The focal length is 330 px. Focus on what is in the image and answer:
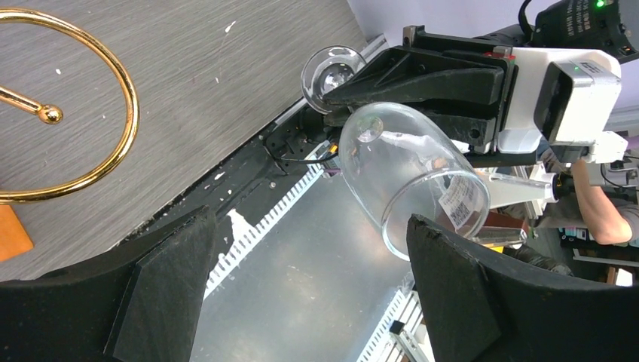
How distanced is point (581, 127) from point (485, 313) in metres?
0.165

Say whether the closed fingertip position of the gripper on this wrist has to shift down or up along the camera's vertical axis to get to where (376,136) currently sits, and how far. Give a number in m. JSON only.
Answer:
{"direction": "up", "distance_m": 0.041}

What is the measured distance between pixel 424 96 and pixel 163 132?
344mm

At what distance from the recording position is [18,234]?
0.320 metres

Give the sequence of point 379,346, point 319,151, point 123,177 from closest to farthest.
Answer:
point 123,177 < point 319,151 < point 379,346

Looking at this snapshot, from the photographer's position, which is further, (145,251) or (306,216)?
(306,216)

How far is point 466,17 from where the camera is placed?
0.598 m

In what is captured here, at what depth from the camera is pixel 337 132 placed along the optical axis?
0.470m

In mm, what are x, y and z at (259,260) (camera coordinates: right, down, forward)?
(-94, 124, 513)

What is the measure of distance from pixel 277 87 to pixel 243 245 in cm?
26.4

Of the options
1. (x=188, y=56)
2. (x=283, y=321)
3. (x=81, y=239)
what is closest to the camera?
(x=81, y=239)

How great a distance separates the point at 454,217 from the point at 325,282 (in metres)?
0.478

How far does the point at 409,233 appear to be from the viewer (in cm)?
14.9

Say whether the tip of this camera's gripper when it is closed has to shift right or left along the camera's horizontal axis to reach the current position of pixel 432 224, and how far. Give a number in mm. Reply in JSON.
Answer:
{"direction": "right", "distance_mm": 48}

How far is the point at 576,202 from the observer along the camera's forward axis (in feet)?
4.059

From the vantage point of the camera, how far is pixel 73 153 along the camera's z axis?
0.367m

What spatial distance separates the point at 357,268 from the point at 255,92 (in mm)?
387

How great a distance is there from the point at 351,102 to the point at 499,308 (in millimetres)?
192

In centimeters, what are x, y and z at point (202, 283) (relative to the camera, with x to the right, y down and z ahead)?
(-4.9, 4.3, 13.6)

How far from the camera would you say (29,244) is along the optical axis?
0.325 metres

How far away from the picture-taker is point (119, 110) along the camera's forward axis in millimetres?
398

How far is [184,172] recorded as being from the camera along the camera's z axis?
0.445 metres

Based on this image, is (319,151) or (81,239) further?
(319,151)

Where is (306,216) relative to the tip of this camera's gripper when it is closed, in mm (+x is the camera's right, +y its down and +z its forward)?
(-20, 42, 425)

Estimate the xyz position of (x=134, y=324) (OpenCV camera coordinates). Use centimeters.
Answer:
(-4.9, 3.8, 8.6)

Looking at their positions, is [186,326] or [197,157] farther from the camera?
[197,157]

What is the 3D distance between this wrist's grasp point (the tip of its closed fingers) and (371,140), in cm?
5.3
